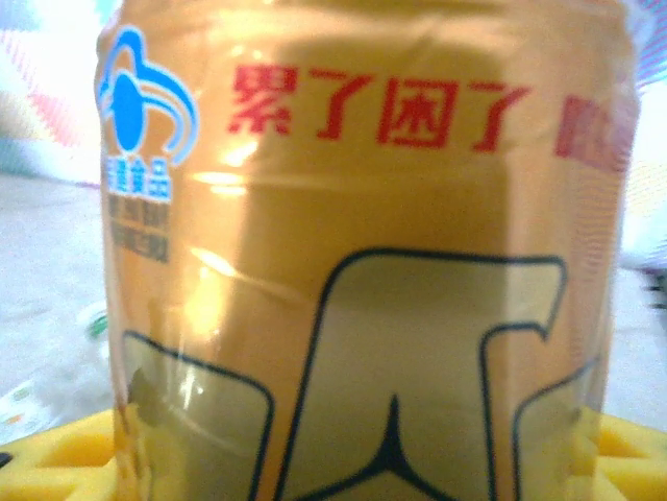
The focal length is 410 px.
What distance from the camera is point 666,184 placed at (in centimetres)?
48.4

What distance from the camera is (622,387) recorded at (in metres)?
0.462

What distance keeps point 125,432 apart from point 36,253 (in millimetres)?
674

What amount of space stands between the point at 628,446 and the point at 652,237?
619mm

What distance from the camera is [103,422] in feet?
0.234

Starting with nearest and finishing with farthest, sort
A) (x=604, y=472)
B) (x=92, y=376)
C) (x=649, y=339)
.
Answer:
1. (x=604, y=472)
2. (x=92, y=376)
3. (x=649, y=339)

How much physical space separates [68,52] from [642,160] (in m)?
0.721

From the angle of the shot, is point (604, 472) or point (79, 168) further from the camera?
point (79, 168)

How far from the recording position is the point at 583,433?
0.218ft

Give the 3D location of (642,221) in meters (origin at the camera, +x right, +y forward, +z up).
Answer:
(0.410, 0.529, 0.039)

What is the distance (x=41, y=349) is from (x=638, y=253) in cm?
80.1

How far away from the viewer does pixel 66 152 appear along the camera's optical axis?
0.669m

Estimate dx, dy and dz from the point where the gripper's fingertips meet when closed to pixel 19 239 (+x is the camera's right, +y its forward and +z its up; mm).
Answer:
(-480, 535, 54)

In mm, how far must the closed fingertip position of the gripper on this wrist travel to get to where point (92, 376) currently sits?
461

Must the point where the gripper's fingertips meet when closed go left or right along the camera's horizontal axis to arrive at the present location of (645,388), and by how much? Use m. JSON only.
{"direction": "right", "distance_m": 0.359}

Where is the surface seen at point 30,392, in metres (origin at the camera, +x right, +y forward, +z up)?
(-0.304, 0.414, -0.144)

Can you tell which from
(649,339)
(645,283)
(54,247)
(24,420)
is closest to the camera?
(24,420)

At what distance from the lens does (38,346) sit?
507 mm

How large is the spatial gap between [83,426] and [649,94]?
1.776 feet

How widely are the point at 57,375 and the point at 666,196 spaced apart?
30.00 inches

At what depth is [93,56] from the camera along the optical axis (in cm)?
52.5

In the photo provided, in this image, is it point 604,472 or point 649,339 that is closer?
point 604,472

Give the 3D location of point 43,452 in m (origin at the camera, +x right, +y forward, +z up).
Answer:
(-0.044, 0.063, -0.031)

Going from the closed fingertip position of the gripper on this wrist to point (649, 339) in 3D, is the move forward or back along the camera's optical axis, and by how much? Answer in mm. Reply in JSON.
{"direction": "forward", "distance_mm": 408}

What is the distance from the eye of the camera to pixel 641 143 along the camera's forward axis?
455 millimetres

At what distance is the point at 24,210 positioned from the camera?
26.42 inches

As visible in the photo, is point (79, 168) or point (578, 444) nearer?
point (578, 444)
